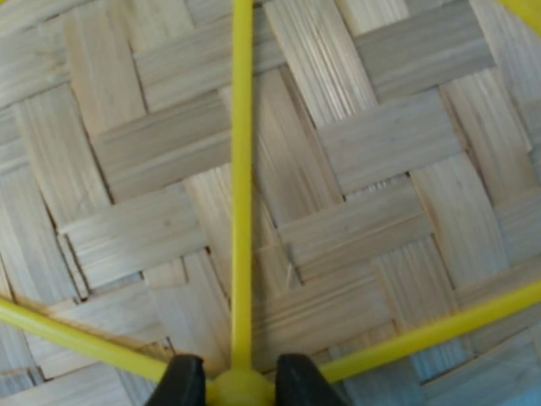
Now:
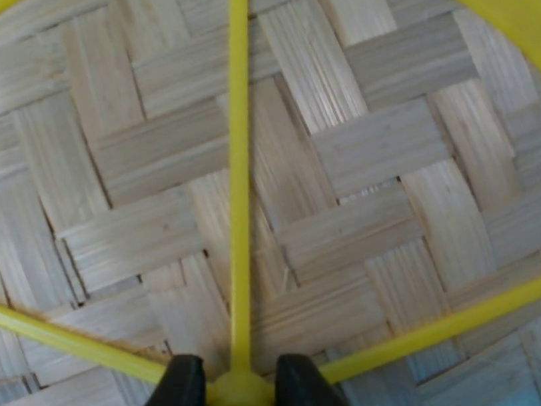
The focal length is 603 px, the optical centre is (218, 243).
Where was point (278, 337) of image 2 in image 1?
moved
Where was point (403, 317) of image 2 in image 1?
moved
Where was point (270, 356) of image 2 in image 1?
moved
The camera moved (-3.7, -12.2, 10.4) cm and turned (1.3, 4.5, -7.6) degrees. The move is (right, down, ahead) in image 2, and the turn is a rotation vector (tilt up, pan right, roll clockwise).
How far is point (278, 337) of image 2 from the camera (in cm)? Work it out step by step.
Match in image 1: it moved, so can't triangulate
Depth by eye ≈ 13.7 cm
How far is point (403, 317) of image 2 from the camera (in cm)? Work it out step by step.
Match in image 1: it moved, so can't triangulate
Depth by eye ≈ 13.8 cm
